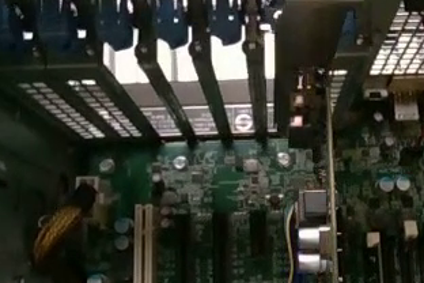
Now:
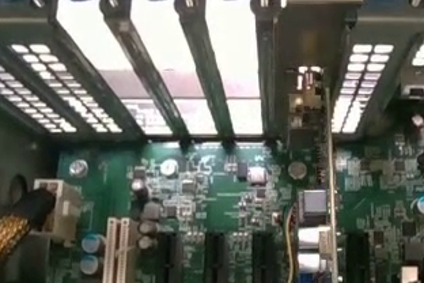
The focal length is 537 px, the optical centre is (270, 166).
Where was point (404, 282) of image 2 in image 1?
[369, 244]
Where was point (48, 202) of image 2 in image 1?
[92, 194]
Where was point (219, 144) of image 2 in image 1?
[219, 142]
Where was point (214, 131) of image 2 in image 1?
[215, 131]
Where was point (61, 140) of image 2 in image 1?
[92, 144]
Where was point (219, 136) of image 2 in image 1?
[219, 136]
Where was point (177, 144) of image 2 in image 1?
[185, 143]
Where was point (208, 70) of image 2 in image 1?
[211, 90]
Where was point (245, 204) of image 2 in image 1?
[243, 189]
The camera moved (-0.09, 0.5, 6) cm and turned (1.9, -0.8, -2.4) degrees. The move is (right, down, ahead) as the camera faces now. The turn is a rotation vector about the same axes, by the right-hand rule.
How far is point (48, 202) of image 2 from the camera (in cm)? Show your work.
Match in image 1: (92, 194)
Lens distortion: small
With the camera's turn undone = (92, 194) rotated by (-1.9, 0.8, 2.4) degrees = (99, 204)
Disparity in x = 99 - 48 = 51 px
Pixels from centre = 99 - 270 = -171 px
Depth = (focal length * move right - pixels from centre * move ahead) / disparity = (537 * (-0.09) - (-171) * 6) / 51 = (-48.33 - (-1026)) / 51 = 977.67 / 51 = 19.2 cm
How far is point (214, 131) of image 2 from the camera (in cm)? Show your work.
Match in image 1: (215, 131)
Lens distortion: small
With the camera's turn undone = (215, 131) rotated by (-1.9, 0.8, 2.4) degrees = (224, 147)
Disparity in y = 147 - 131 = 16 px
Pixels from centre = 147 - 166 = -19 px
Depth = (focal length * move down - pixels from centre * move ahead) / disparity = (537 * 0.5 - (-19) * 6) / 16 = (268.5 - (-114)) / 16 = 382.5 / 16 = 23.9 cm
